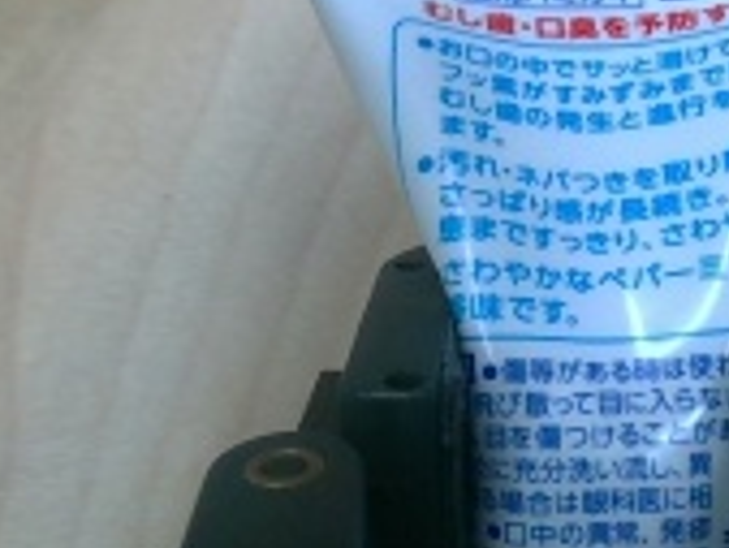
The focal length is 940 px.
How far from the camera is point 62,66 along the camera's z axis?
0.497 ft

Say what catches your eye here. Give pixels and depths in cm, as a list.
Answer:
- white toothpaste tube [601, 248]: 8.5 cm

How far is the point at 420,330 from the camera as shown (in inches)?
3.55

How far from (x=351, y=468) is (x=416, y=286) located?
0.095 ft

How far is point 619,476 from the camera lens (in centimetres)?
8.4

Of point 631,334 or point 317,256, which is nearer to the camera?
point 631,334

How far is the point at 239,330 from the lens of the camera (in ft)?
0.46

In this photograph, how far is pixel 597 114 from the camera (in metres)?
0.09

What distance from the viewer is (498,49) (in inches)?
3.41

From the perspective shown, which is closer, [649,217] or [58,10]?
[649,217]

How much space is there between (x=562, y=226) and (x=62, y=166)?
89mm

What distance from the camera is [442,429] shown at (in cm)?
8.0

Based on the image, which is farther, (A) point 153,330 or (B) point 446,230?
(A) point 153,330

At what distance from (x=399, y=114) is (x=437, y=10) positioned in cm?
1.0

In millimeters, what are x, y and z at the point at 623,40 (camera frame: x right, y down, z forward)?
(24, -21, 84)

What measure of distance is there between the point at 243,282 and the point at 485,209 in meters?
0.06

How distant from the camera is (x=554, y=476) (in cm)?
8.6

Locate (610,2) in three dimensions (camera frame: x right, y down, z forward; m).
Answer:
(0.022, -0.025, 0.084)
